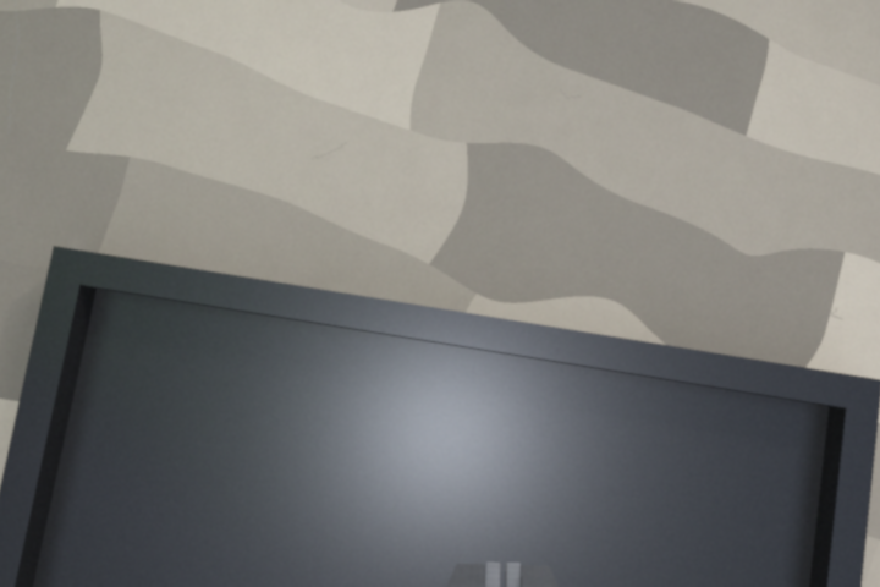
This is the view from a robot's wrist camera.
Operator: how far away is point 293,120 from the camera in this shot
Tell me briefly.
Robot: The camera is 16.2 cm from point 293,120.
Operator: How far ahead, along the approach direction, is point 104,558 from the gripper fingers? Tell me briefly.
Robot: It's 4.1 cm.
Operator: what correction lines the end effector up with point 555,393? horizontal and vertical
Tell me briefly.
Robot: I'd say 1.0 cm right and 0.9 cm up.
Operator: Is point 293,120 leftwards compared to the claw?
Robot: yes
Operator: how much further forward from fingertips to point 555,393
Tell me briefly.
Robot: Around 5.6 cm forward.
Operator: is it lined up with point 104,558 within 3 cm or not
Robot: no
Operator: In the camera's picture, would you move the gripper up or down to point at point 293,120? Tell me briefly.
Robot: The answer is up.
